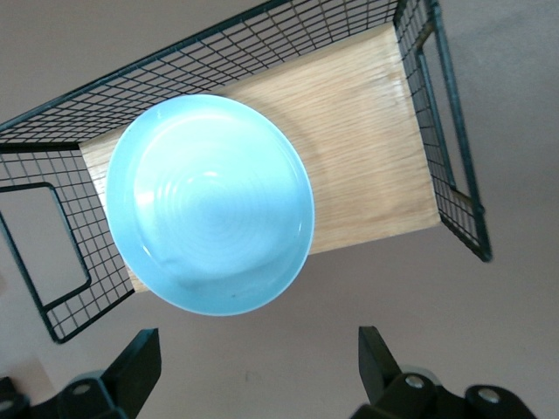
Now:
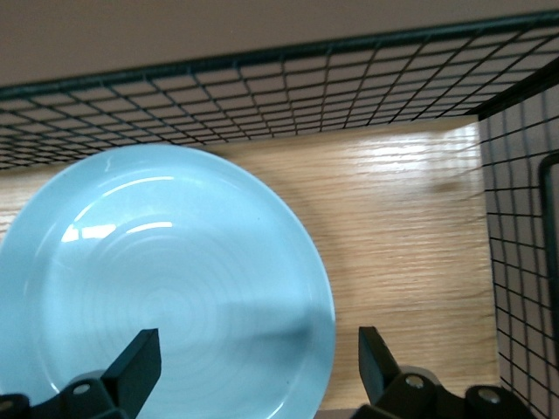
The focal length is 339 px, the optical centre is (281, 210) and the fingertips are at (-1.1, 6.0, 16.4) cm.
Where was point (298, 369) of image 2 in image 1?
[297, 228]
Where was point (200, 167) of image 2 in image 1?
[211, 106]
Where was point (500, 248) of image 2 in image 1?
[421, 117]
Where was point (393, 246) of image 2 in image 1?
[347, 132]
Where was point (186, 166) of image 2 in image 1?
[202, 107]
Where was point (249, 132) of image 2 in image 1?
[233, 74]
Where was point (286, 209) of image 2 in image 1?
[269, 123]
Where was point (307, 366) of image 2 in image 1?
[302, 225]
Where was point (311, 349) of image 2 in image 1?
[302, 214]
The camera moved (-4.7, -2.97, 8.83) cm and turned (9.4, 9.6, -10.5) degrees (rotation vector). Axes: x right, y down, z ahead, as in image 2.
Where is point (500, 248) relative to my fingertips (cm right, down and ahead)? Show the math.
Match in image 1: (421, 117)
Lens distortion: small
Without the rotation = (421, 117) rotated by (-9.4, -9.6, 10.5) degrees = (364, 198)
Parallax in x = 364 - 500 = -136 px
Pixels from centre = 364 - 281 = 83 px
Depth = (focal length * move right - pixels from centre * move ahead) / parallax = (339 * (-4.7) - 83 * 8.83) / (-136) = (-1593.3 - 732.89) / (-136) = -2326.19 / (-136) = 17.1 cm
Right of the camera = (x - centre x) * depth / focal length = (500 - 281) * 17.1 / 339 = 11.0 cm
Down from the camera = (y - centre y) * depth / focal length = (248 - 210) * 17.1 / 339 = 1.9 cm
From the fingertips = (right, down, depth) - fingertips = (11.0, 1.9, 17.1) - (-1.1, 6.0, 16.4) = (12.1, -4.1, 0.7) cm
Between the fingers? no
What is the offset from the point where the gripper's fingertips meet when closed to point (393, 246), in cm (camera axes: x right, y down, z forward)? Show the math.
Match in image 1: (347, 132)
Lens distortion: small
Without the rotation = (347, 132) rotated by (-9.4, -9.6, 10.5) degrees = (296, 197)
Parallax in x = 296 - 393 = -97 px
Pixels from centre = 296 - 281 = 15 px
Depth = (focal length * move right - pixels from centre * move ahead) / parallax = (339 * (-4.7) - 15 * 8.83) / (-97) = (-1593.3 - 132.45) / (-97) = -1725.75 / (-97) = 17.8 cm
Right of the camera = (x - centre x) * depth / focal length = (393 - 281) * 17.8 / 339 = 5.9 cm
Down from the camera = (y - centre y) * depth / focal length = (246 - 210) * 17.8 / 339 = 1.9 cm
From the fingertips = (right, down, depth) - fingertips = (5.9, 1.9, 17.8) - (-1.1, 6.0, 16.4) = (7.0, -4.1, 1.4) cm
Between the fingers? no
